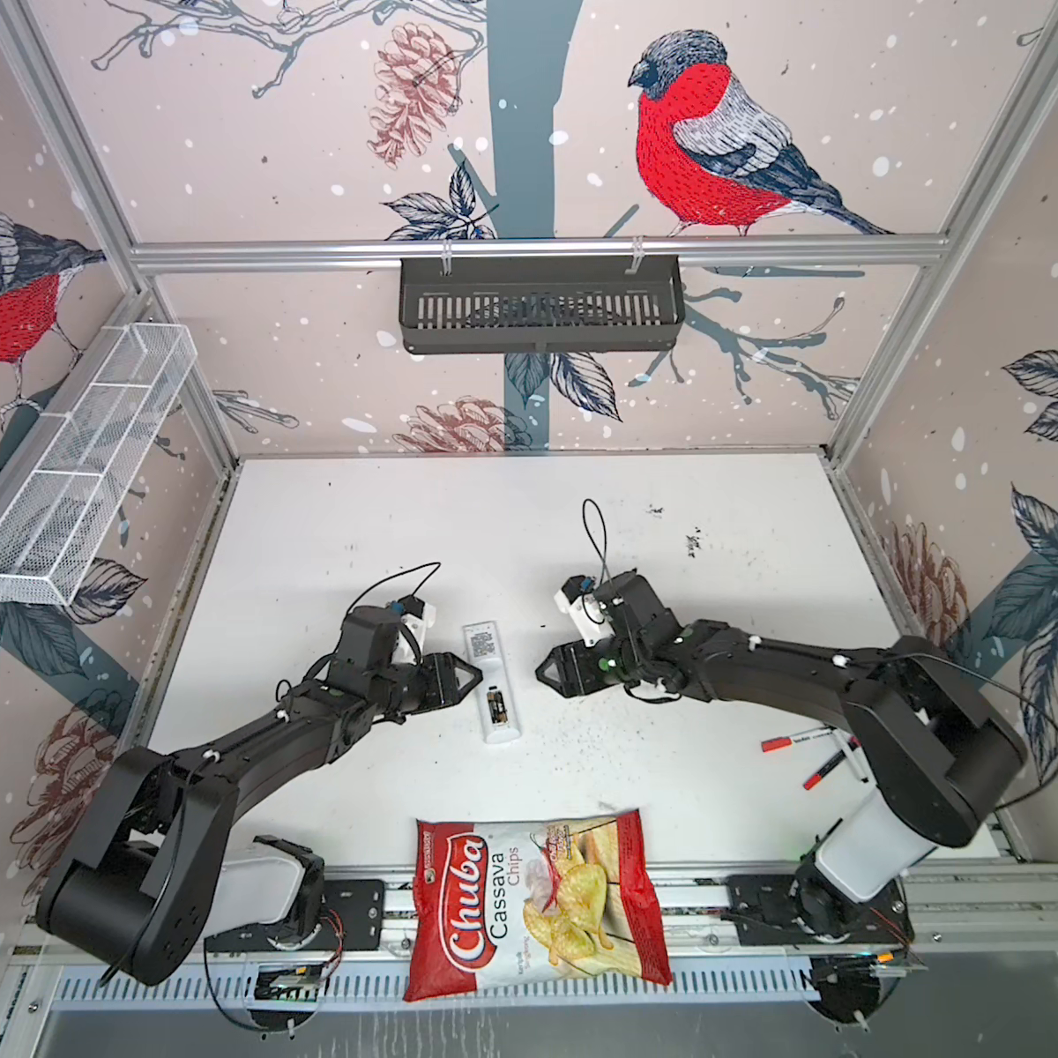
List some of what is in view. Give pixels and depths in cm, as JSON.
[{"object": "black hanging wire basket", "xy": [448, 310], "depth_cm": 97.0}, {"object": "white mesh wire basket", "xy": [39, 549], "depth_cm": 72.0}, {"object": "red Chuba cassava chips bag", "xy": [506, 903], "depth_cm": 71.3}]
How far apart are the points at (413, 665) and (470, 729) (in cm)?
16.2
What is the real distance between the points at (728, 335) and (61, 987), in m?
1.277
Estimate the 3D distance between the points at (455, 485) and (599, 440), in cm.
30.6
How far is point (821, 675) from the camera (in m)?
0.529
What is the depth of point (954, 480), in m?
0.939
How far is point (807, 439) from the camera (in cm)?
127.3
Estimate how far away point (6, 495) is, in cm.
70.6
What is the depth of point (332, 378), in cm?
117.1
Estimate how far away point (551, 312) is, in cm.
108.6
